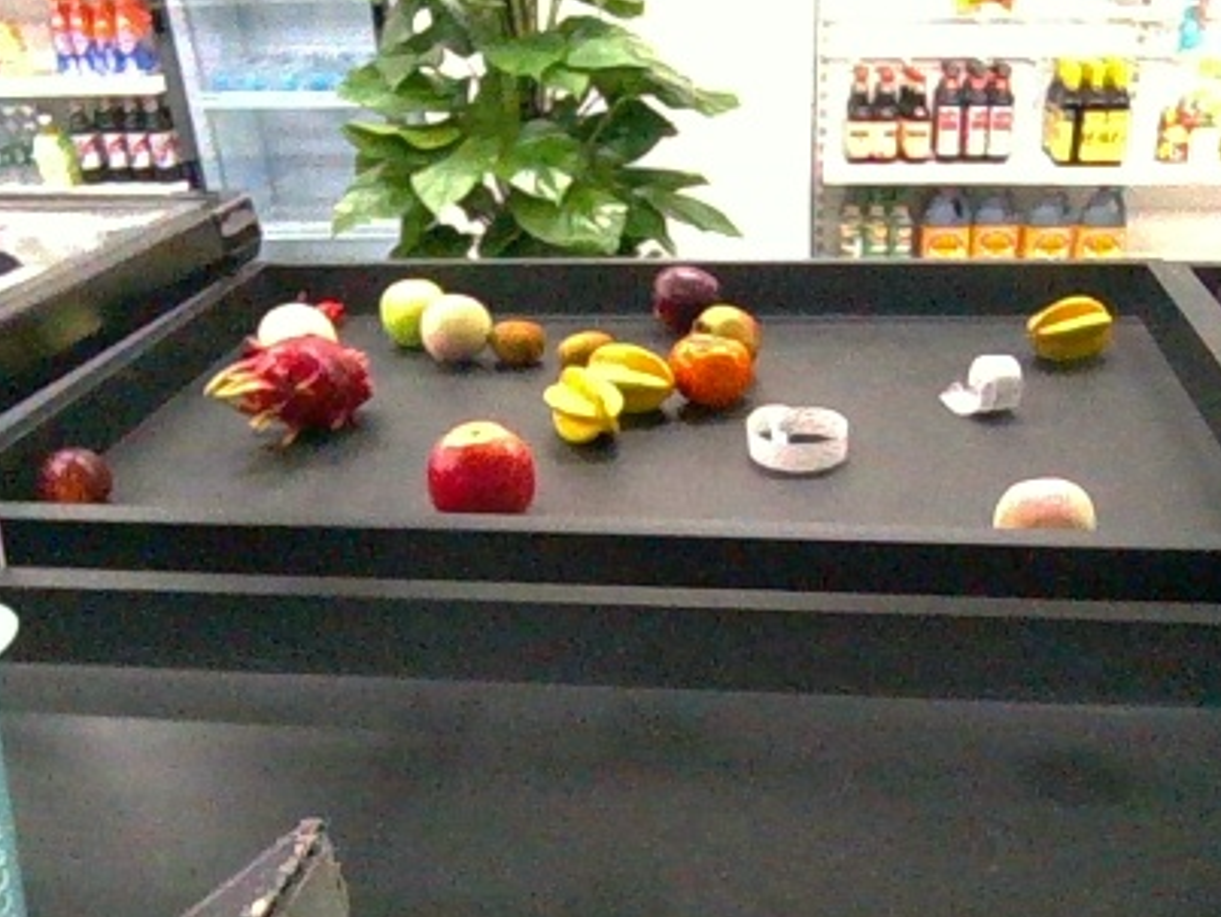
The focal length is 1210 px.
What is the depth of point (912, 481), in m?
1.098
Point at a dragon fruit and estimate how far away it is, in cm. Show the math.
Position in the image: (299, 384)
Edge pixels: (232, 403), (369, 374)
Span in the image = √((369 - 232)² + (403 - 374)²) = 140 px
Physical span ≈ 13.5 cm
Distance from the camera = focal length · physical span / span in the image = 1210 · 13.5 / 140 = 116.7 cm
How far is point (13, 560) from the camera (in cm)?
93.8
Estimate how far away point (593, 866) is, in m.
0.695
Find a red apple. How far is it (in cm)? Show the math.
Position in the image: (481, 466)
Edge pixels: (429, 466), (533, 466)
Span in the image = 533 - 429 = 104 px
Physical span ≈ 8.9 cm
Distance from the camera = focal length · physical span / span in the image = 1210 · 8.9 / 104 = 103.5 cm
